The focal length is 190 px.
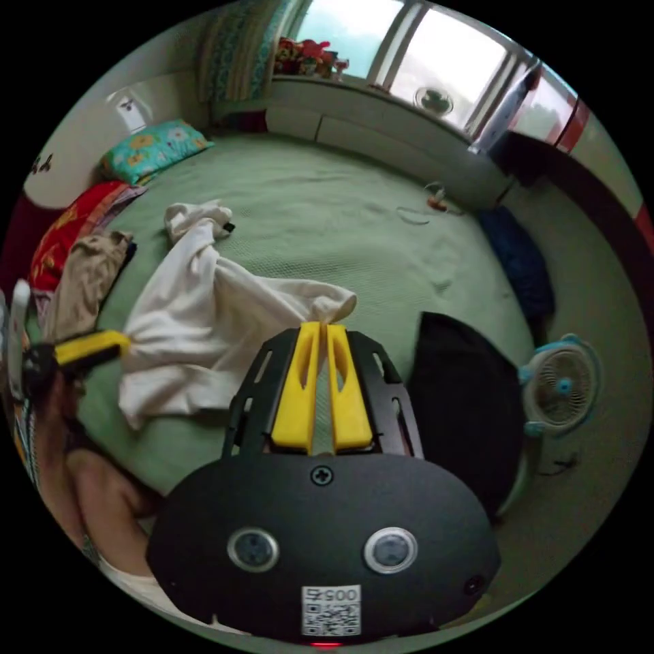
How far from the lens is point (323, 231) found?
0.456 metres

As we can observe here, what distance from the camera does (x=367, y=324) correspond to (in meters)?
0.364

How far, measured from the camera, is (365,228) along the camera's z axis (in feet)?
1.672

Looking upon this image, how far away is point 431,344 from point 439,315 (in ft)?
0.198

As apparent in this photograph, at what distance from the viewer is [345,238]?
1.519 ft

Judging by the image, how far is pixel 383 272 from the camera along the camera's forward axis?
1.436 feet

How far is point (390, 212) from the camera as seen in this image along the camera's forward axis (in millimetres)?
604

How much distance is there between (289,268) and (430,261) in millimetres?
433

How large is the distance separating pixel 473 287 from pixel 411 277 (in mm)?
296

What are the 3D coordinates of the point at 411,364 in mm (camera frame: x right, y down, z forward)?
(158, 64, 346)

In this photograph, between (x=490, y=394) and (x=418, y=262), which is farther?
(x=418, y=262)

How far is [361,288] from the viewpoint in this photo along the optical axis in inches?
15.80

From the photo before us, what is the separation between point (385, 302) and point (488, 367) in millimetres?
239

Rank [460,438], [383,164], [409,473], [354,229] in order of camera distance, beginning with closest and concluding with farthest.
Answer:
[409,473], [460,438], [354,229], [383,164]

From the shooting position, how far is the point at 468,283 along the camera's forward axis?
1.749 feet

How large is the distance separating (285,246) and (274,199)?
0.715 feet

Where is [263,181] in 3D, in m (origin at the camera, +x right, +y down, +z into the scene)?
(-0.224, -0.512, 0.513)

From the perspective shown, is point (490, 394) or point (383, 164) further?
point (383, 164)

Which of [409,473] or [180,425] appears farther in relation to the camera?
[180,425]

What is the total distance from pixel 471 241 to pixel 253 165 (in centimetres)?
103.2

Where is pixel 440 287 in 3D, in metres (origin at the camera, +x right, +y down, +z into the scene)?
(0.312, -0.125, 0.477)

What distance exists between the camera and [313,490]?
42 millimetres

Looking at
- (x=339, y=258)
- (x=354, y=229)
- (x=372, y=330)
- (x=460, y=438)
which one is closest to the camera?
(x=460, y=438)
